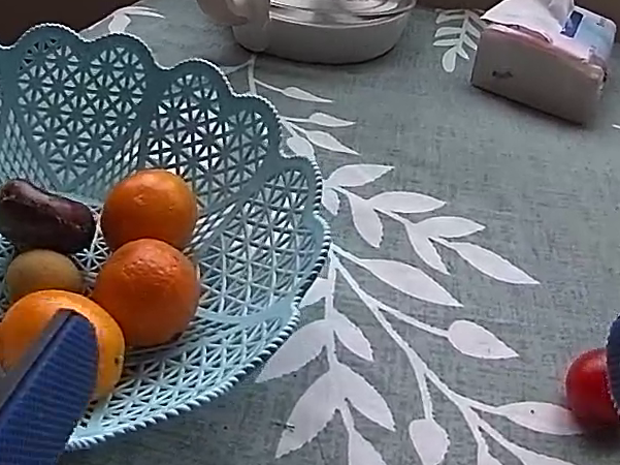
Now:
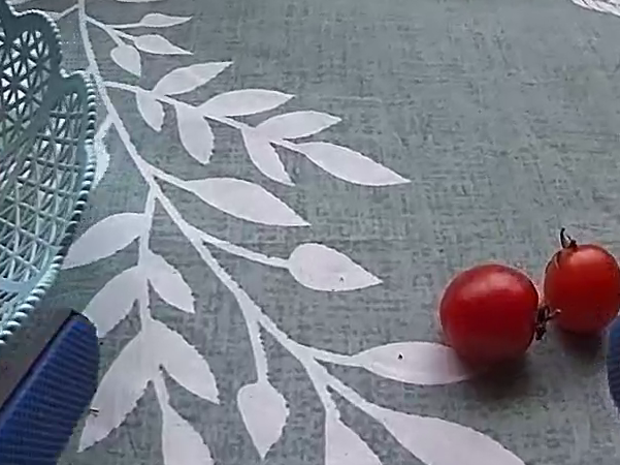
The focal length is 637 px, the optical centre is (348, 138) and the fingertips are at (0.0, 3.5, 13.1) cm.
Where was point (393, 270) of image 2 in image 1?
[527, 348]
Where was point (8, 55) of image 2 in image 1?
[221, 127]
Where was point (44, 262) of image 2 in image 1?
[270, 303]
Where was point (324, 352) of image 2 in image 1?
[476, 402]
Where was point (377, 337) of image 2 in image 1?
[515, 395]
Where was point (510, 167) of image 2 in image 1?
[615, 281]
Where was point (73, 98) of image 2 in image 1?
[294, 175]
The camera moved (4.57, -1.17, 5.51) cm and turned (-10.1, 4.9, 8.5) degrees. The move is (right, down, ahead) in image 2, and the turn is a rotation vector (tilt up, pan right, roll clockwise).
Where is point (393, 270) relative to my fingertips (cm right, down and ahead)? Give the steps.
Match in image 1: (527, 348)
Lens distortion: too large to triangulate
Estimated depth ≈ 20.5 cm
Right of the camera = (x - centre x) × depth / focal length = (393 - 348) × 20.5 / 637 = 1.4 cm
Down from the camera = (y - centre y) × depth / focal length = (270 - 138) × 20.5 / 637 = 4.2 cm
From the fingertips = (right, down, depth) - fingertips = (1.4, 4.2, 20.5) - (0.0, 3.5, 13.1) = (1.4, 0.7, 7.4) cm
If I closed now, would that point be between the fingertips? no
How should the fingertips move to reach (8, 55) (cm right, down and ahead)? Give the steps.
Match in image 1: (221, 127)
Lens distortion: too large to triangulate
Estimated depth ≈ 21.6 cm
Right of the camera ≈ -12.9 cm
Down from the camera ≈ -3.2 cm
From the fingertips = (right, down, depth) - fingertips = (-12.9, -3.2, 21.6) - (0.0, 3.5, 13.1) = (-12.9, -6.7, 8.5) cm
If I closed now, would that point be between the fingertips? no
